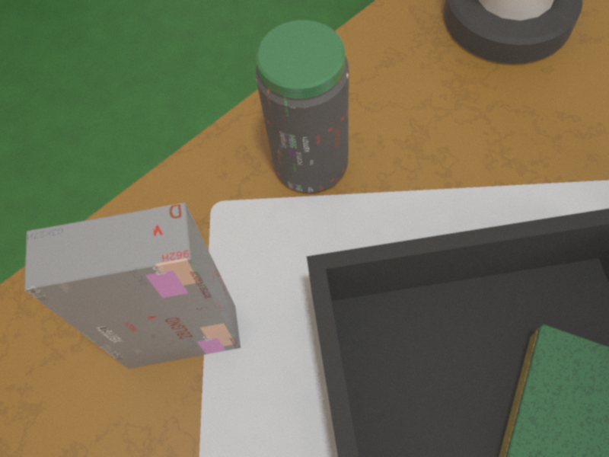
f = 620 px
Say the depth of the spot at (193,279).
14.7 inches.
Guess how far the box at pixel (135,285) is from the lens.
14.4 inches.
Between the jar at pixel (304,103) and the spot at (44,235), which is further from where the shot was taken?
The jar at pixel (304,103).
What depth would a depth sensor at the camera report for the spot at (582,437)?
17.1 inches.
Looking at this photo, what's the depth of the spot at (284,40)?
18.2 inches.
Looking at this photo, what's the depth of the spot at (534,369)?
18.1 inches.
The spot at (363,442) is how far from the camera?
18.6 inches.
Kindly provide the distance between the jar at pixel (304,103) and the box at pixel (135,285).
7.3 inches.
